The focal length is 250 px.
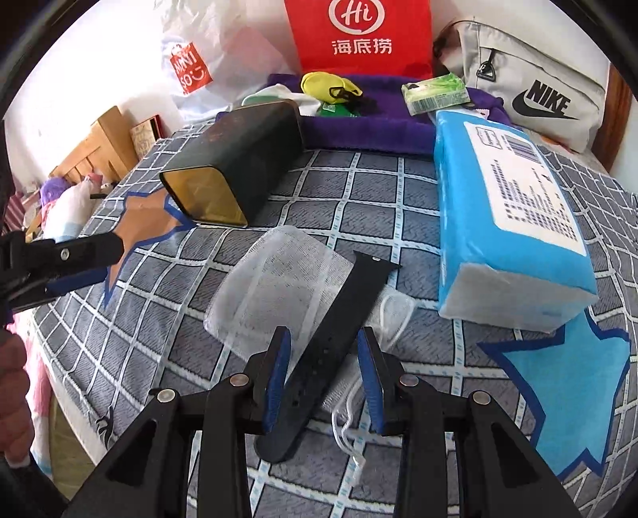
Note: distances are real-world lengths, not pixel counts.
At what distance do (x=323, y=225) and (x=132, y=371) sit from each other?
0.180 meters

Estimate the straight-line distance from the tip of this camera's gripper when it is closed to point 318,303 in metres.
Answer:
0.022

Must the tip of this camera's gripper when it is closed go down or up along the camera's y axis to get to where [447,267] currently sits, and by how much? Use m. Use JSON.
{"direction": "up", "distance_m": 0.038}

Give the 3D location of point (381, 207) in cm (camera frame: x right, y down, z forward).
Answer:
(4.2, -4.7, 17.5)

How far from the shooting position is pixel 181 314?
14.6 cm

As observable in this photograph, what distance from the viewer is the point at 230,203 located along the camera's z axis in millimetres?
163

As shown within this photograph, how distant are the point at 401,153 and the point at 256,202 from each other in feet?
0.471

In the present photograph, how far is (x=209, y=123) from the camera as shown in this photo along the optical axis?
347 mm

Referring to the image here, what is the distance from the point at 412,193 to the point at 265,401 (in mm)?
177

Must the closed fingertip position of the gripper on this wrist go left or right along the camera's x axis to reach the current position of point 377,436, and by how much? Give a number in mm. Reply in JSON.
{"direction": "right", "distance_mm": 24}

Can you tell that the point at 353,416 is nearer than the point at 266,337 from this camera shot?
Yes

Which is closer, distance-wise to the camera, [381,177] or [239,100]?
[381,177]

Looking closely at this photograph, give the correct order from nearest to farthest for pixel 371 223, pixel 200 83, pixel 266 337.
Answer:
pixel 266 337 < pixel 371 223 < pixel 200 83

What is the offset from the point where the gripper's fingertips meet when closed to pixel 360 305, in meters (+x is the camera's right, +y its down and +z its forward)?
(0.019, -0.018, 0.006)

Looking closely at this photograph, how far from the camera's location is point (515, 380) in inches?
3.66

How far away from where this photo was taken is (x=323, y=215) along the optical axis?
0.578 ft

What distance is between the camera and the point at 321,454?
95 mm

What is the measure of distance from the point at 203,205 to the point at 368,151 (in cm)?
16.0

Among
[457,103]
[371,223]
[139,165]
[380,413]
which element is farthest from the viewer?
[139,165]

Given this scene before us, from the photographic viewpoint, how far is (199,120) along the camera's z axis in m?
0.374

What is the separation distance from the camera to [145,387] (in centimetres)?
12.0

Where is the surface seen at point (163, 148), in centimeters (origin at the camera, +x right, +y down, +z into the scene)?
(-29.1, -22.3, 33.3)

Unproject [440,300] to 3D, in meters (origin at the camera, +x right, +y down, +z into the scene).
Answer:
(0.062, 0.015, 0.120)

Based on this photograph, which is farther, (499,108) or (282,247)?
(499,108)

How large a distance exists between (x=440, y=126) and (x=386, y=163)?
68 millimetres

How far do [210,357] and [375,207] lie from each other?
0.153m

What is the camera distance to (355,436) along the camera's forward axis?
98mm
